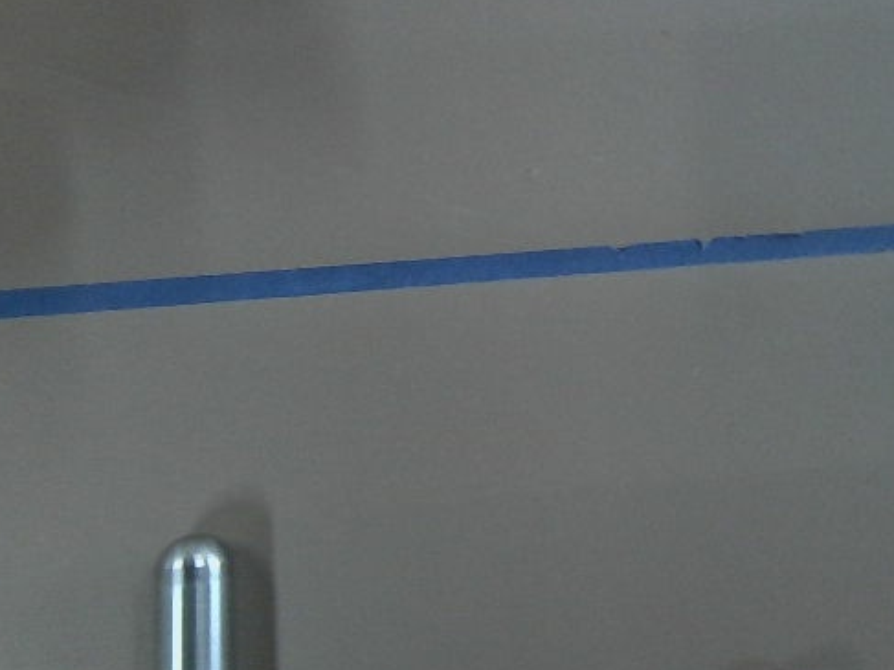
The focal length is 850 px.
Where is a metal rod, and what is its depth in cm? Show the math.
Pixel: (195, 564)
Edge pixels: (160, 644), (228, 644)
Span in pixels = 228 - 160 = 68 px
Real span ≈ 2.2 cm
Distance from the camera = focal length * real span / span in pixels = 850 * 2.2 / 68 = 27.5 cm
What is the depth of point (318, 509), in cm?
29.7
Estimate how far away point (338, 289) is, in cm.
30.1
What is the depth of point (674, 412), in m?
0.305
